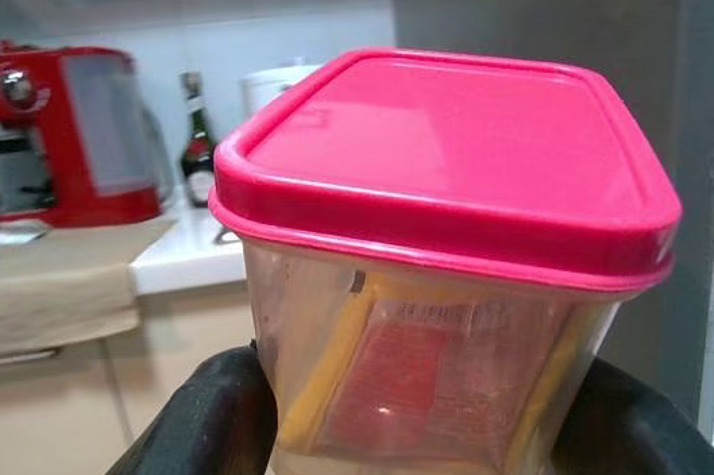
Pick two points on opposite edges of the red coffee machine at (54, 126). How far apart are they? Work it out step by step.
Physical size: about 26.4 cm
Endpoints: (44, 50), (67, 225)
Size in pixels = sqrt((67 - 44)^2 + (225 - 50)^2) = 177 px
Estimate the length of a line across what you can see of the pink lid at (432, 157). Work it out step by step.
Physical size: about 6.0 cm
Endpoints: (235, 131), (673, 191)
Size in pixels = sqrt((673 - 235)^2 + (191 - 131)^2) = 442 px
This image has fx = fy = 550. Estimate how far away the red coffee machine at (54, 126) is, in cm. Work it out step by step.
Distance from the camera = focal length * physical size / size in pixels = 550 * 26.4 / 177 = 82.0 cm
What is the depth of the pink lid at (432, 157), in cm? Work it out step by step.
Distance from the camera = focal length * physical size / size in pixels = 550 * 6.0 / 442 = 7.5 cm
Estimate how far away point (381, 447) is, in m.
0.10
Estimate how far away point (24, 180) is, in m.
0.90
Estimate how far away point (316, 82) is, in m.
0.11
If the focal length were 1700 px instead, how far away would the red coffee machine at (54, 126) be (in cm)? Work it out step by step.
Distance from the camera = focal length * physical size / size in pixels = 1700 * 26.4 / 177 = 253.6 cm
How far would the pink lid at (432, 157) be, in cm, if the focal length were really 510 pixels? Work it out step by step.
Distance from the camera = focal length * physical size / size in pixels = 510 * 6.0 / 442 = 6.9 cm
